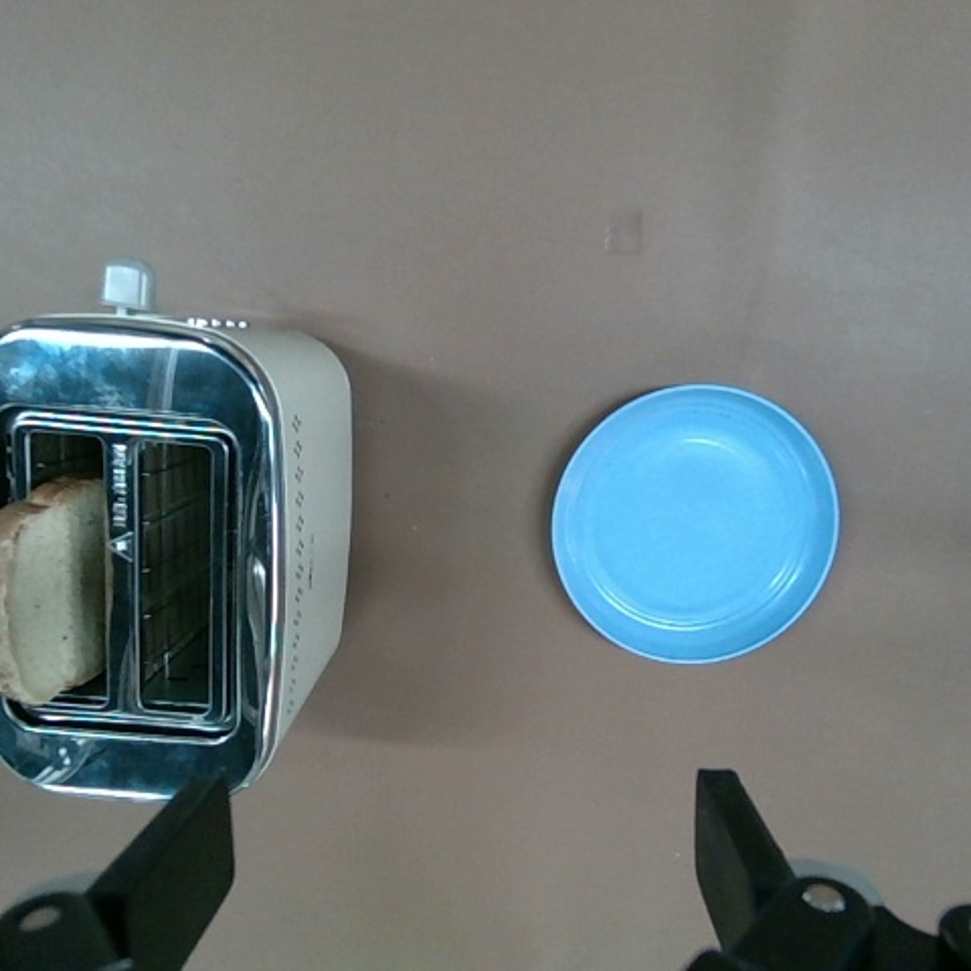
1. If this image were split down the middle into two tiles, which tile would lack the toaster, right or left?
Right.
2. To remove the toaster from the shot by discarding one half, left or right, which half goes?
Left.
